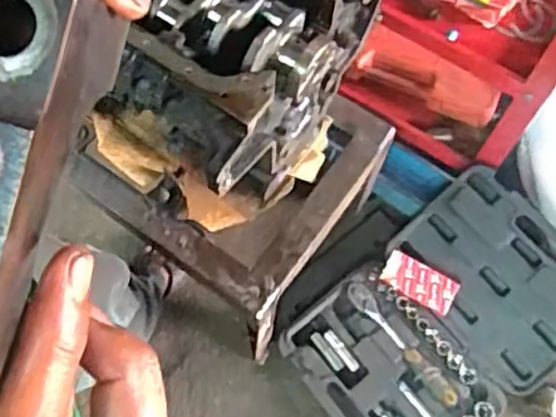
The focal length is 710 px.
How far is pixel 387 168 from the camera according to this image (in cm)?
145.4

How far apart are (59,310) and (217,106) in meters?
0.66

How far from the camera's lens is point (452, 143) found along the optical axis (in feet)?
4.74

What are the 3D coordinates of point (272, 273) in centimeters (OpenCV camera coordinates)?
(-1.0, 9.2, 108.2)

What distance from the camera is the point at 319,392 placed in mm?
1307

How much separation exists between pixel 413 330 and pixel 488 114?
0.44 metres

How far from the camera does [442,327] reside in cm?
134.2

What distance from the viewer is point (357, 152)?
1163 mm

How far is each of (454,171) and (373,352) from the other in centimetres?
38.6

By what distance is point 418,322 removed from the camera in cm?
134.2

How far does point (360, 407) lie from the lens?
1.30 meters

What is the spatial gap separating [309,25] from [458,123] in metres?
0.61

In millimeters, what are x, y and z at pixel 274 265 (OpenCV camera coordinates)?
(-8, 82, 1087)

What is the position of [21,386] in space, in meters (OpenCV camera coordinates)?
(-0.060, 0.041, 0.168)

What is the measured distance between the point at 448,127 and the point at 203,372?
26.49 inches

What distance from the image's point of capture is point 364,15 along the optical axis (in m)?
1.02

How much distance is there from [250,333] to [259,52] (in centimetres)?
64.7

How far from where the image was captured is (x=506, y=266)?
134.4cm

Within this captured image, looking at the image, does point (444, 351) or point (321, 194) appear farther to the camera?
point (444, 351)
